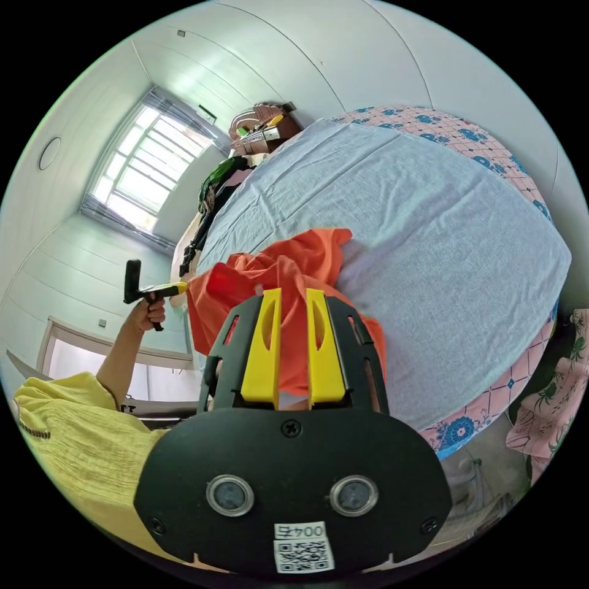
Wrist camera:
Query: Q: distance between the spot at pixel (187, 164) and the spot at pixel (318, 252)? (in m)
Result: Straight line: 3.6 m.
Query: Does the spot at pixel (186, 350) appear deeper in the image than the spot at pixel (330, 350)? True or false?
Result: True
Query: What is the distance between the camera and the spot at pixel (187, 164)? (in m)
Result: Looks like 2.2 m.
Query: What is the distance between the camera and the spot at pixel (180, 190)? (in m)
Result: 2.4 m or so.
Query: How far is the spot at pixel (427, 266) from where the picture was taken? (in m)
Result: 0.2 m.
